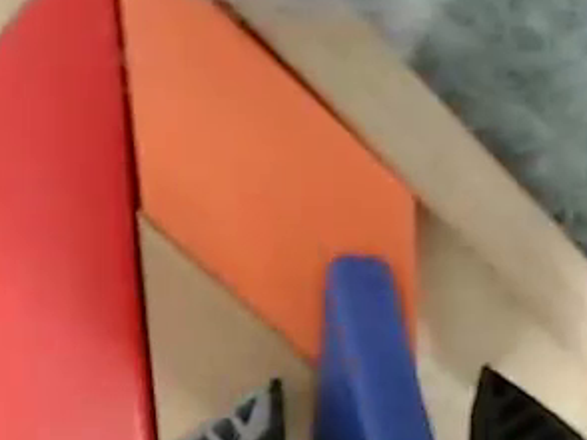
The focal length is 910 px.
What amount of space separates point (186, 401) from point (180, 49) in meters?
0.04

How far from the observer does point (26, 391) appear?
111 millimetres

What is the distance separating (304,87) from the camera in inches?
3.93

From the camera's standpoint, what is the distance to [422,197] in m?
0.10

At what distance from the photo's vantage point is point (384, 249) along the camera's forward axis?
0.10 metres

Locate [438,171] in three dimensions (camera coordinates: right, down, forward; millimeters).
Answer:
(16, -5, 98)

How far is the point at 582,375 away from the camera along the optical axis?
10.9 cm

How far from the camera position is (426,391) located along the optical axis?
11.5 cm

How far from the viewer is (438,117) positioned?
0.10 m

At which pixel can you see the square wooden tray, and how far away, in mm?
(550, 291), 102 mm

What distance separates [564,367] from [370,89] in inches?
1.68

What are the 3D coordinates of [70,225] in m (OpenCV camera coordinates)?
(-0.025, 0.001, 0.104)

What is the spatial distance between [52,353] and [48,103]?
0.03 meters

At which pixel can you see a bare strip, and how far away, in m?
(454, 311), 0.109 m

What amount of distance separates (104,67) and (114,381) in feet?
0.12

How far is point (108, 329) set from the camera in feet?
0.35
